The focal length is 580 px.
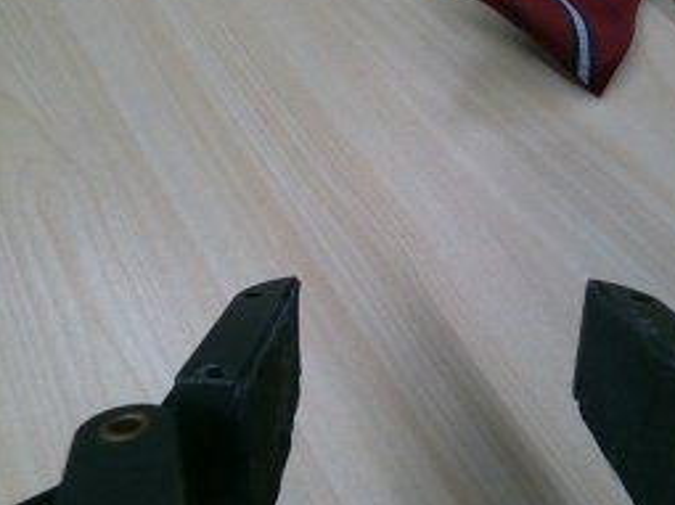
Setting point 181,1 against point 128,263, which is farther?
point 181,1

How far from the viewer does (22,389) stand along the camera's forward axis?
0.176m

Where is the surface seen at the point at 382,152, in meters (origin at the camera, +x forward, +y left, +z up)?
(0.182, -0.015, 0.032)

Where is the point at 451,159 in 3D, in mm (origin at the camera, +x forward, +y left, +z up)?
(176, -35, 28)

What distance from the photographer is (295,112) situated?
0.641 ft

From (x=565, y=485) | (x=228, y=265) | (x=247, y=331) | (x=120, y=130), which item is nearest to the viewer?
(x=247, y=331)

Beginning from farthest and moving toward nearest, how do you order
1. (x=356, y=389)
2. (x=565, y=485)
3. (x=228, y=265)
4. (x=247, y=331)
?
1. (x=228, y=265)
2. (x=356, y=389)
3. (x=565, y=485)
4. (x=247, y=331)

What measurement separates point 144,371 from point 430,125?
0.114 metres

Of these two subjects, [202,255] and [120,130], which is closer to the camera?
[202,255]

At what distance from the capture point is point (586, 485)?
13.2 cm

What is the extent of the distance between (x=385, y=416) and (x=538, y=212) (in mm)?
72

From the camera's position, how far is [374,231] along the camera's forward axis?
6.76 inches

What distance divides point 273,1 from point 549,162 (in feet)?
0.390

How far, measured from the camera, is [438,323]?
0.156 metres

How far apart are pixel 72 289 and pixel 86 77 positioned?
3.32 inches

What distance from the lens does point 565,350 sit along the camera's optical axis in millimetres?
146

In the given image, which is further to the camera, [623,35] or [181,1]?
[181,1]

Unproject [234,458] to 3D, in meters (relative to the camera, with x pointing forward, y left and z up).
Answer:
(0.071, 0.013, -0.025)

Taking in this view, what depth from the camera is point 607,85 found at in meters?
0.174

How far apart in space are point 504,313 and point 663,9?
4.58 inches

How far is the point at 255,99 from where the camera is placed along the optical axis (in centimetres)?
20.1

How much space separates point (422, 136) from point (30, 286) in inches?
5.24

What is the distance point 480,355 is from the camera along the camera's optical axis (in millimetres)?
150
